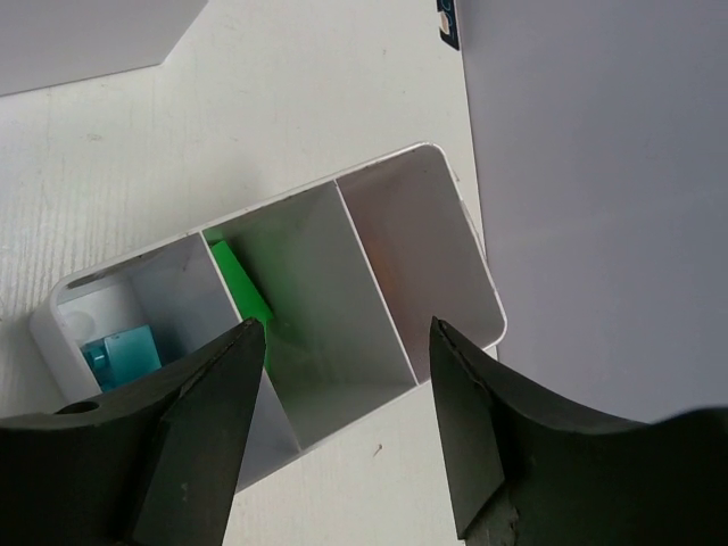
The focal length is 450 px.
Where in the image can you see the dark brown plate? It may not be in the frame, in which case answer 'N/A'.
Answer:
N/A
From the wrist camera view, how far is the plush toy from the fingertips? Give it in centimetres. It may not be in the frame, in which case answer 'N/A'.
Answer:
N/A
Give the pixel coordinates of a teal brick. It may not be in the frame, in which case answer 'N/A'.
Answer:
(121, 354)
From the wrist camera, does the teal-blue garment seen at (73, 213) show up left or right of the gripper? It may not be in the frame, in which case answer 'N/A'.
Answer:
N/A
